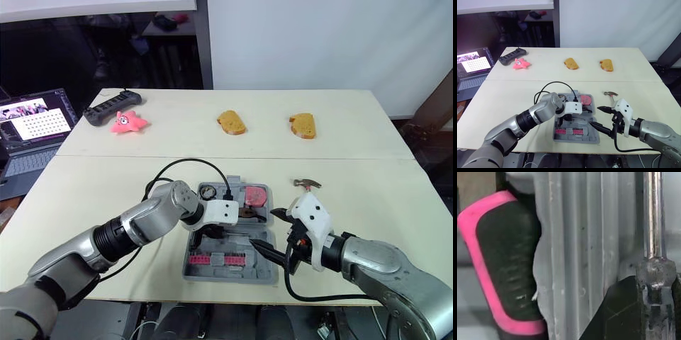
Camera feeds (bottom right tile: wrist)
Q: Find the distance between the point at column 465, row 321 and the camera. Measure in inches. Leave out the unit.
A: 4.4
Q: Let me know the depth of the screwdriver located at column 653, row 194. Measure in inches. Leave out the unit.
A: 3.9
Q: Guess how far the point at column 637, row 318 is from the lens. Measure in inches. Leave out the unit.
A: 2.9
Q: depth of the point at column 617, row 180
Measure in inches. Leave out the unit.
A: 4.0
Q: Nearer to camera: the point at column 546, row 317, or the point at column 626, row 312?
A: point at column 626, row 312
